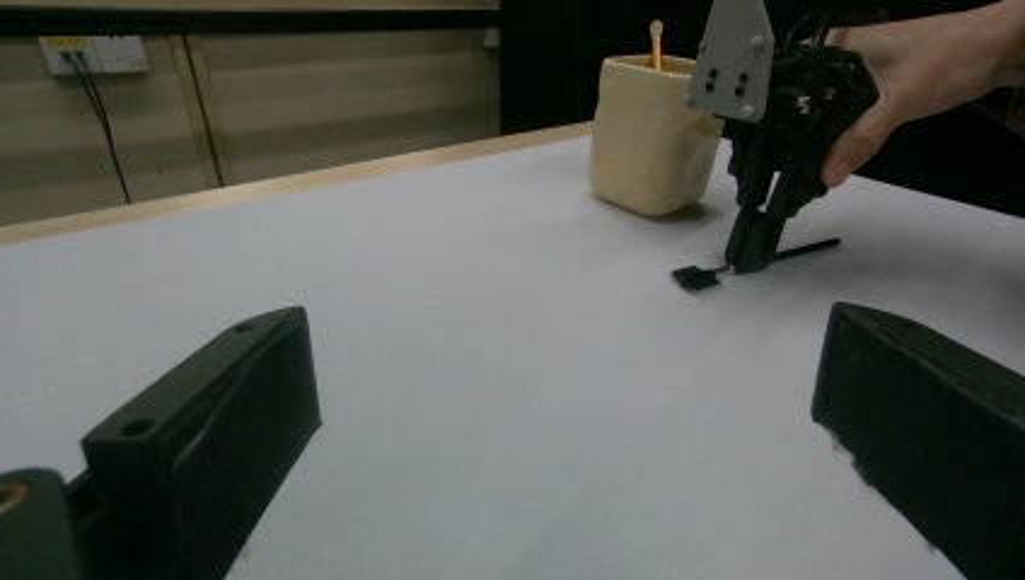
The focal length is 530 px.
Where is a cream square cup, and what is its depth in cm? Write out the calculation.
Pixel: (653, 138)
Endpoints: (593, 125), (717, 145)
Span in pixels = √((717 − 593)² + (145 − 125)²) = 126 px
Real span ≈ 9.8 cm
Depth = focal length × real span / span in pixels = 530 × 9.8 / 126 = 41.2 cm
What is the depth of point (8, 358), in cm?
24.2
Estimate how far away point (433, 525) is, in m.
0.184
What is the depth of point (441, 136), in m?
1.820
